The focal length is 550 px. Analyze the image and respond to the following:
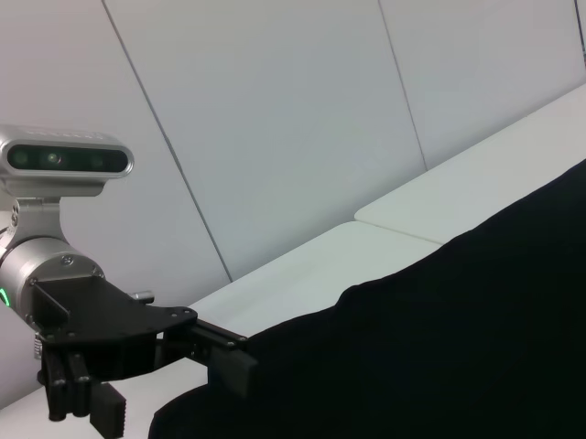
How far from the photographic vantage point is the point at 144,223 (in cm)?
78.9

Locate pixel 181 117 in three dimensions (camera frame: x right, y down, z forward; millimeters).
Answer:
(-164, -145, 780)

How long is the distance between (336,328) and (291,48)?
0.441 metres

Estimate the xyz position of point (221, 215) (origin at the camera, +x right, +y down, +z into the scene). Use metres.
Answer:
(-0.117, -0.008, 0.833)

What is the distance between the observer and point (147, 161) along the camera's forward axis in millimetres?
774

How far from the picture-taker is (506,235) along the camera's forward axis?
0.639 meters

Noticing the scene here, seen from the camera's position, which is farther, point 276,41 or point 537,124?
point 537,124

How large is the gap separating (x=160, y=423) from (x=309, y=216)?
434mm

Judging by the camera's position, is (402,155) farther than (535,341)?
Yes

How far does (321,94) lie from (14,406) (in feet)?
1.982

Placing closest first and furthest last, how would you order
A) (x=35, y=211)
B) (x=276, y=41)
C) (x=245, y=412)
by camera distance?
(x=35, y=211), (x=245, y=412), (x=276, y=41)

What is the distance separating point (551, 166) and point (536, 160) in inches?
1.75

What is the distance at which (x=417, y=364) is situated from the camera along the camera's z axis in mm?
487

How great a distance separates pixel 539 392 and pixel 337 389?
16.6cm

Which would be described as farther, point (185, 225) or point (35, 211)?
point (185, 225)

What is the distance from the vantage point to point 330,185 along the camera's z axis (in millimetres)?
901

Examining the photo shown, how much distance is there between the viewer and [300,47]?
2.721 ft

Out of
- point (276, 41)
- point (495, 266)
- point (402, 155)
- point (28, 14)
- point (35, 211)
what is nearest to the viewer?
point (35, 211)

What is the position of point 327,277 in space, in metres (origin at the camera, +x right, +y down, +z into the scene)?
(0.037, 0.074, 0.721)

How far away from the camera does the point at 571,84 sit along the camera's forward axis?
1061 millimetres

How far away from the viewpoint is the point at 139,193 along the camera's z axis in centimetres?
77.9

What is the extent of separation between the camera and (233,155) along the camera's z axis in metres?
0.821

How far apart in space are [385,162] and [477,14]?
0.295m
